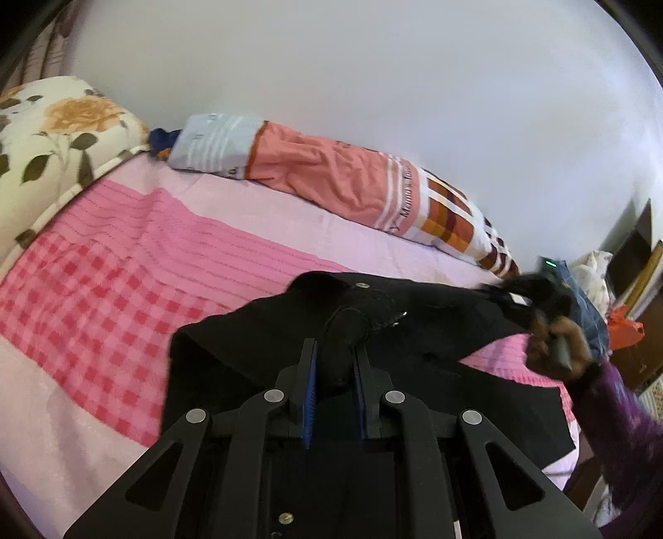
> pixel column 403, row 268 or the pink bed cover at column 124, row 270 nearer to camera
The pink bed cover at column 124, row 270.
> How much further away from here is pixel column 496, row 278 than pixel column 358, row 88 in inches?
8.6 inches.
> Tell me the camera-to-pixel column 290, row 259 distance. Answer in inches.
13.5 inches.
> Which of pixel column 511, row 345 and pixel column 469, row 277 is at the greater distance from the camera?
Pixel column 469, row 277.
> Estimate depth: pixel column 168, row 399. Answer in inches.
6.2 inches.
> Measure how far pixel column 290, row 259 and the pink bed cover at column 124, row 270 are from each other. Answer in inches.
8.5 inches.
